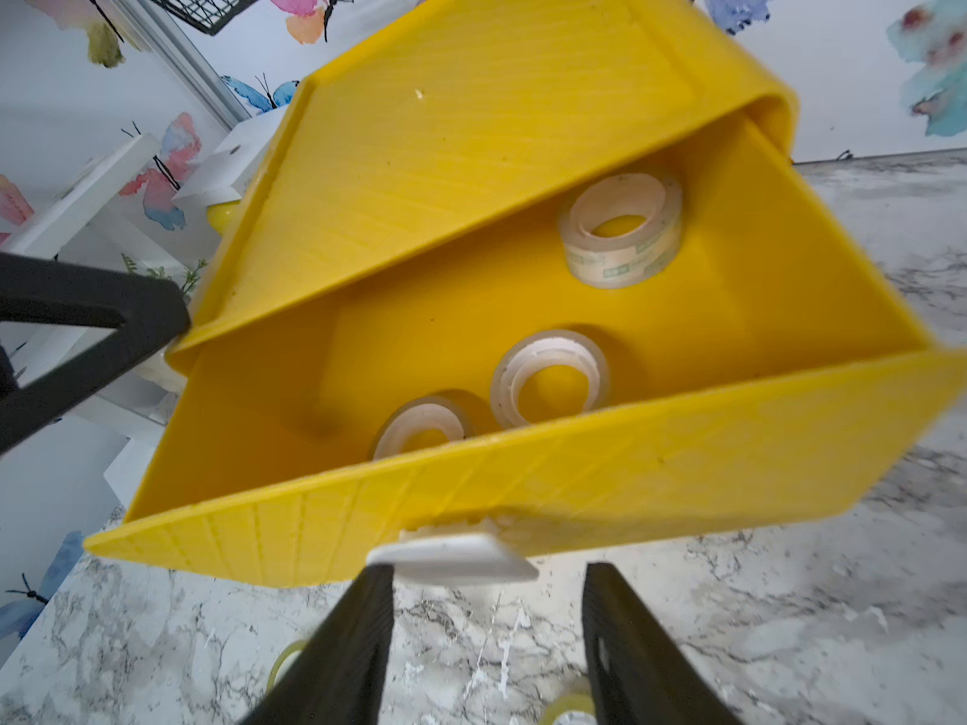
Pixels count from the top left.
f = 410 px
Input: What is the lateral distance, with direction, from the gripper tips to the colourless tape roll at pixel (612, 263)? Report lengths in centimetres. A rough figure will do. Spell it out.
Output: Right five centimetres
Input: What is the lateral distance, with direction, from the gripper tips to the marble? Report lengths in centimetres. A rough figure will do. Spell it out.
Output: Right nineteen centimetres
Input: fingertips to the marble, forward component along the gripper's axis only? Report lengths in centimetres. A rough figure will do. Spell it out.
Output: Six centimetres
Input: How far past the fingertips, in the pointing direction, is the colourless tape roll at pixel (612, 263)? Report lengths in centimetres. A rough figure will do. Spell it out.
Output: Nine centimetres
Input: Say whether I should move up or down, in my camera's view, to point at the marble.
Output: Down
